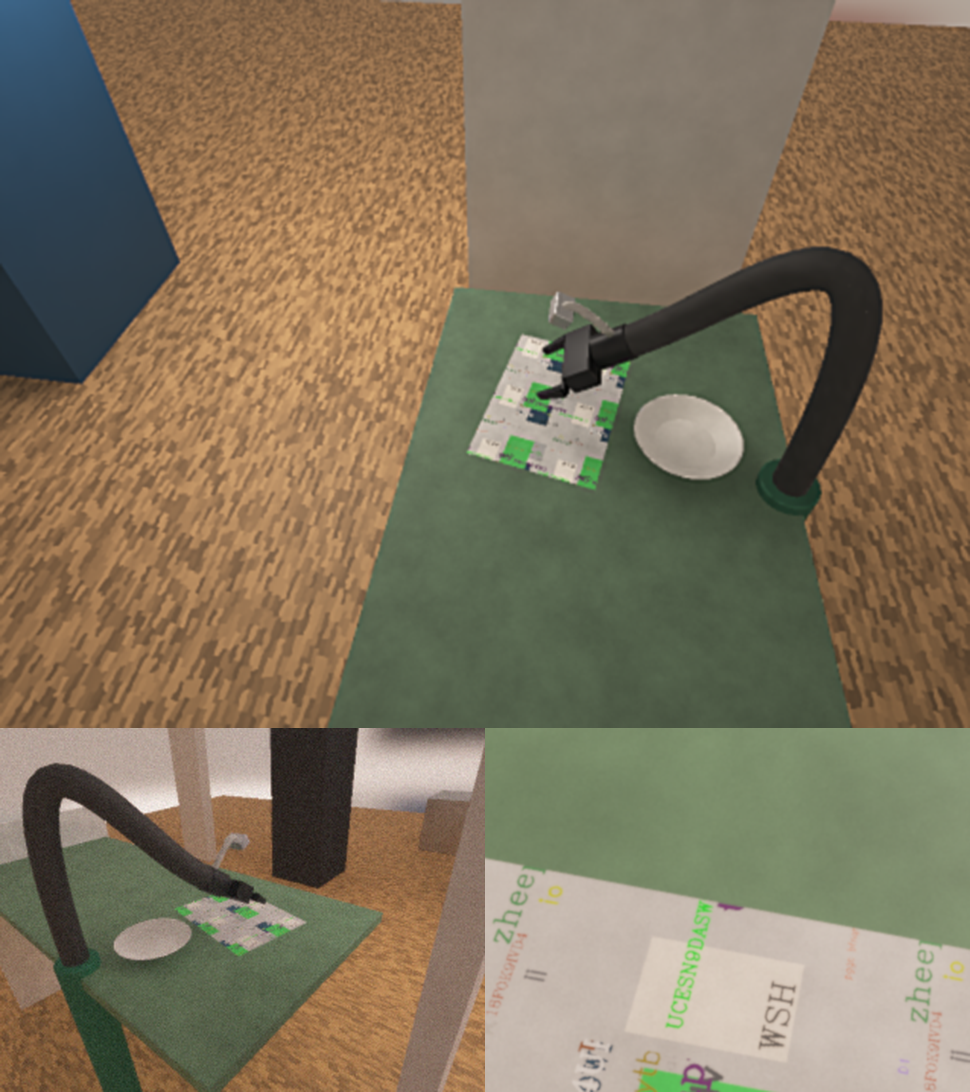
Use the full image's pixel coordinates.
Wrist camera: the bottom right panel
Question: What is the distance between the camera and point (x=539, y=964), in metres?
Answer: Looks like 0.201 metres.

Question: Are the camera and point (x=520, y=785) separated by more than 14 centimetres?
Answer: yes

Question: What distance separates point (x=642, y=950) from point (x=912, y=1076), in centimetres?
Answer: approx 8.8 centimetres

